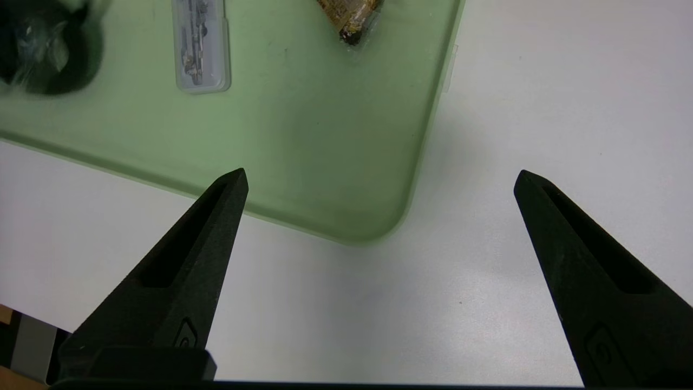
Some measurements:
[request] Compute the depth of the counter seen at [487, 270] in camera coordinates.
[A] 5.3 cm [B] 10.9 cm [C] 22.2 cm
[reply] C
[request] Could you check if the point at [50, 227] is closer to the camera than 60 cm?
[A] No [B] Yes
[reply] B
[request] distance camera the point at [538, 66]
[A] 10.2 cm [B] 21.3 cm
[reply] B
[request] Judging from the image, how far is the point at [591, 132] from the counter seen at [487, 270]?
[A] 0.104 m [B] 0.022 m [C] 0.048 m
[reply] A
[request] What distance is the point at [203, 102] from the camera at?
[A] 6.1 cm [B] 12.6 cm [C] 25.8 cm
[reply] C
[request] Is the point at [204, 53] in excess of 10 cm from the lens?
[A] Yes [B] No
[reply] A
